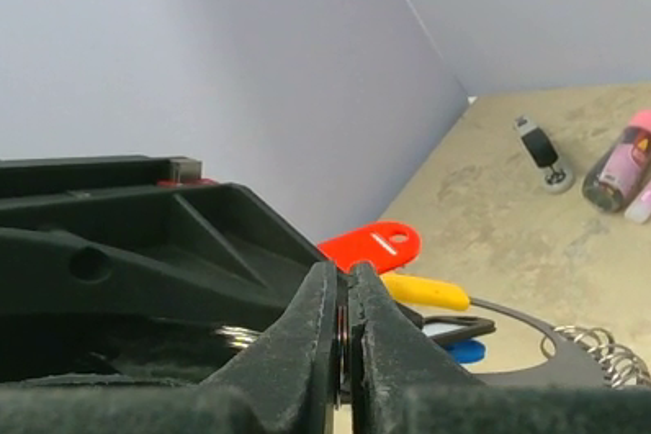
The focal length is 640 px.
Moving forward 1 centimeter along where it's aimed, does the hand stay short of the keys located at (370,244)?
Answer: yes
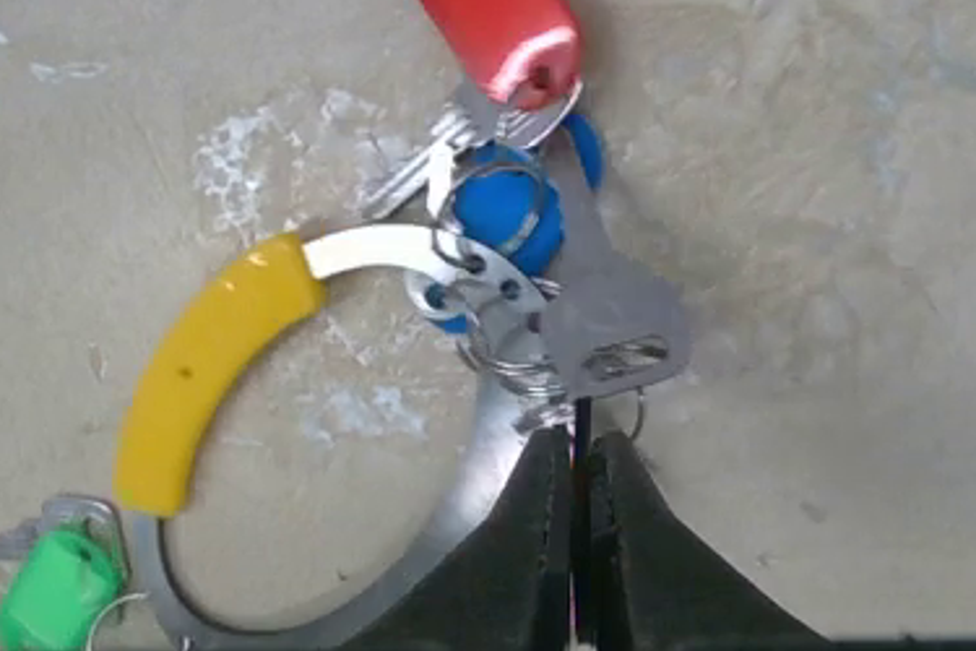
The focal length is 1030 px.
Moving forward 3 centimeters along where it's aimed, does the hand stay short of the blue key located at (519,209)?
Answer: yes
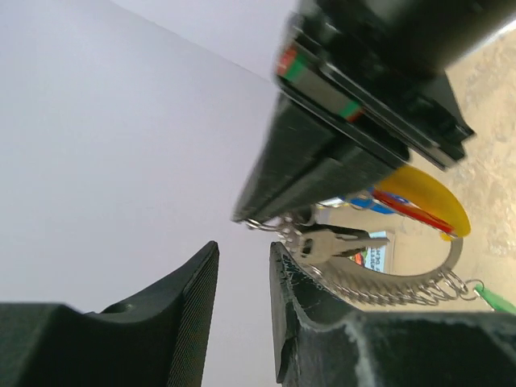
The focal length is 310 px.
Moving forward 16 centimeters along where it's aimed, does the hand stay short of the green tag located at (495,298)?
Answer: no
